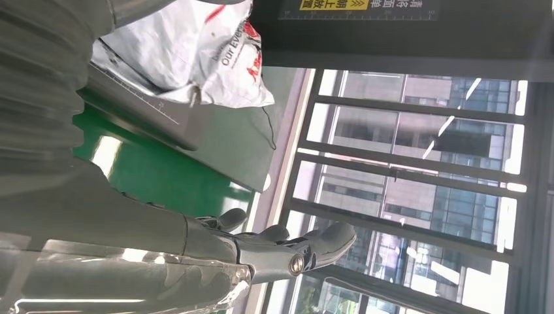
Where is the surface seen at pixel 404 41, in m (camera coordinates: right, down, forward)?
(0.148, -0.138, 0.324)

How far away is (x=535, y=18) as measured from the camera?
28.2cm

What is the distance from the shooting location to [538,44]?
10.88 inches

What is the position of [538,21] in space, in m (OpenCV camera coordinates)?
(0.263, -0.140, 0.281)

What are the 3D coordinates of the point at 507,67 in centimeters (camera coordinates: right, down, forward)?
(24.4, -9.9, 29.3)

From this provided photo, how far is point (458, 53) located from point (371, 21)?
10.6 cm

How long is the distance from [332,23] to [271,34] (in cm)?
8.4

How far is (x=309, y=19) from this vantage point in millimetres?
371

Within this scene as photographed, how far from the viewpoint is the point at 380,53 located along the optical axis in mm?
333

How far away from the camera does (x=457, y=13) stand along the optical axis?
12.18 inches

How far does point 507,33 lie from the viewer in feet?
0.944

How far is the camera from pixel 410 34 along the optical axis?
12.71 inches

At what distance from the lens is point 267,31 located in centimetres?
39.0

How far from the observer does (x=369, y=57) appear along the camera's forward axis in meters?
0.340
